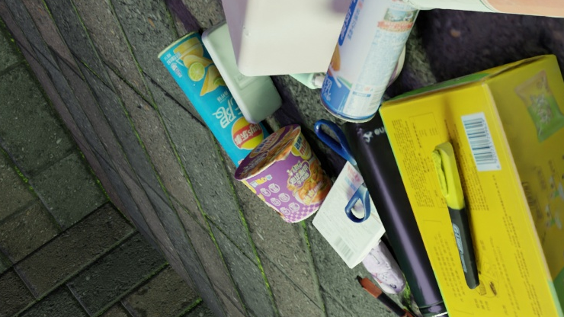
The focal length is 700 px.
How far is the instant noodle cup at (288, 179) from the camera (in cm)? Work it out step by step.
Opposite edges: (255, 146), (319, 207)
Physical span across the view ≈ 11.9 cm
Span in pixels = sqrt((319 - 255)^2 + (207 - 146)^2) = 88 px
Distance = focal length * physical span / span in pixels = 700 * 11.9 / 88 = 94.7 cm
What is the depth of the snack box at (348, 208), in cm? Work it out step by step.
Opposite edges: (346, 162), (353, 267)
Physical span across the view ≈ 13.3 cm
Span in pixels = sqrt((353 - 346)^2 + (267 - 162)^2) = 105 px
Distance = focal length * physical span / span in pixels = 700 * 13.3 / 105 = 88.7 cm
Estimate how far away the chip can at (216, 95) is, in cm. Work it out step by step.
Opposite edges: (175, 41), (252, 150)
Physical span across the view ≈ 19.4 cm
Span in pixels = sqrt((252 - 175)^2 + (150 - 41)^2) = 133 px
Distance = focal length * physical span / span in pixels = 700 * 19.4 / 133 = 102.1 cm
